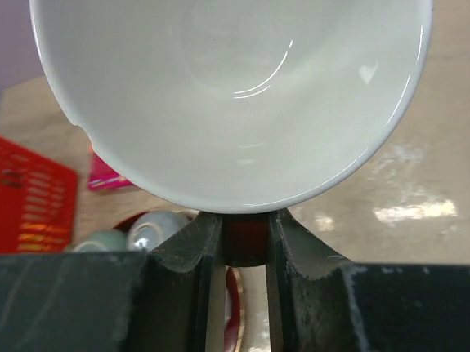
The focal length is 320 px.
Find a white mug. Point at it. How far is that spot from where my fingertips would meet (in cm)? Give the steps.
Where the fingertips would meet: at (247, 199), depth ≈ 14.9 cm
White mug: at (235, 86), depth ≈ 12.6 cm
Forward = object depth − fingertip depth = 12.6 − 14.9 = -2.3 cm
Right of the fingertips ≈ -0.4 cm
Down from the fingertips ≈ -4.7 cm
Total distance = √(forward² + right² + down²) = √((-2.3)² + (-0.4)² + (-4.7)²) = 5.2 cm
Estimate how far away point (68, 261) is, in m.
0.03
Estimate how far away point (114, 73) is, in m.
0.11
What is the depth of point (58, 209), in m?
0.58
